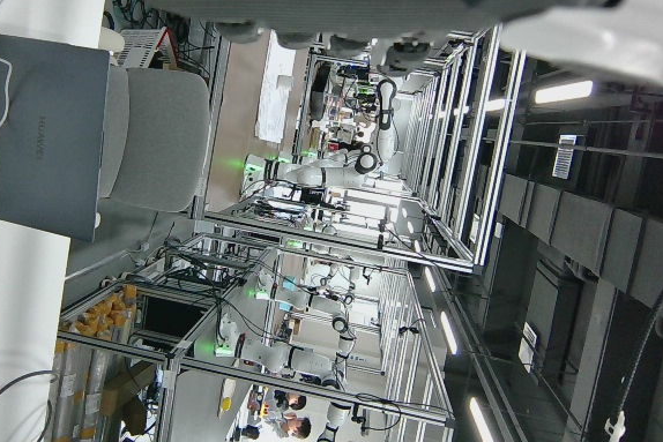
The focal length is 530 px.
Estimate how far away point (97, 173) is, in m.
0.87
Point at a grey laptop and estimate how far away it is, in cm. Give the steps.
Pixel: (41, 187)
Edge pixels: (35, 227), (49, 43)
Size in pixels = sqrt((49 - 35)**2 + (227 - 43)**2) = 185 px
Physical size ~ 30.6 cm
Distance = focal length * physical size / size in pixels = 530 * 30.6 / 185 = 87.7 cm
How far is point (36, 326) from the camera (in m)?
1.05
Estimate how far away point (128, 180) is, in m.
1.26
